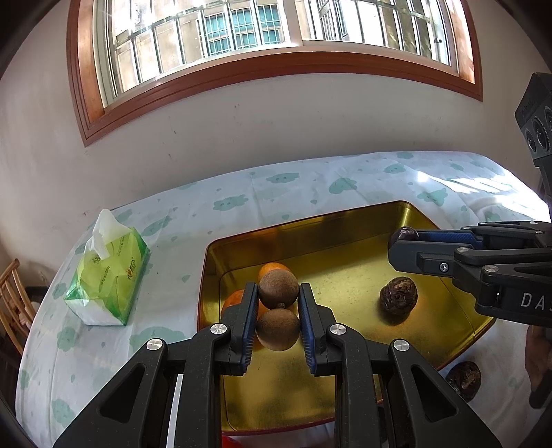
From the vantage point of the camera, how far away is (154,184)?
0.602m

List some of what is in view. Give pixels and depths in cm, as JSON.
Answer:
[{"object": "wrinkled dark fruit", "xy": [398, 296], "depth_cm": 15.8}, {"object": "gold tin tray", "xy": [345, 276], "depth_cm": 21.3}, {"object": "green tissue pack", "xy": [110, 272], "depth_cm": 19.3}]

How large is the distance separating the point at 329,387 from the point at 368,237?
0.179 meters

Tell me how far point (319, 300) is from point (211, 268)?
0.357 feet

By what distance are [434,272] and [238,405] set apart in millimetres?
165

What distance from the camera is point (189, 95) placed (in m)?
0.450

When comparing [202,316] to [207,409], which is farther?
[202,316]

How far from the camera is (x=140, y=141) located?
0.510m

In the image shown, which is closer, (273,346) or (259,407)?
(273,346)

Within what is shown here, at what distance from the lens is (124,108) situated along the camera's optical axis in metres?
0.429

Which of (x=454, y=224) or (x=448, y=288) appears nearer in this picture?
(x=448, y=288)

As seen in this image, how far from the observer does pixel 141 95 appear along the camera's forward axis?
42.0cm

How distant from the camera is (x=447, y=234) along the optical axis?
10.8 cm

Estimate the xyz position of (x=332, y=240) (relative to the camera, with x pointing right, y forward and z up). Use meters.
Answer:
(0.063, 0.239, -0.008)

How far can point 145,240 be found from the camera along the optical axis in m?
0.321

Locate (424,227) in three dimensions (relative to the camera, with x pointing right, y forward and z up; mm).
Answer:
(164, 196, 6)

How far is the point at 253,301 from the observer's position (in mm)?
102
